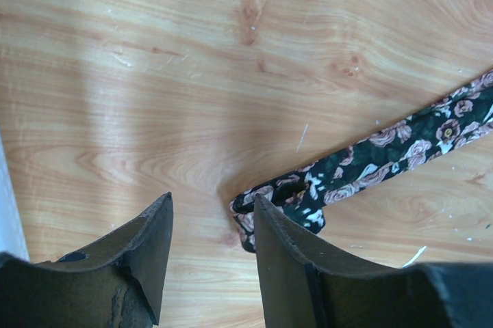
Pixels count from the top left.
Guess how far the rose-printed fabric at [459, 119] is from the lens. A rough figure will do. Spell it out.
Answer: Twenty-five centimetres
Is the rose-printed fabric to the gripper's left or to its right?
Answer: Right
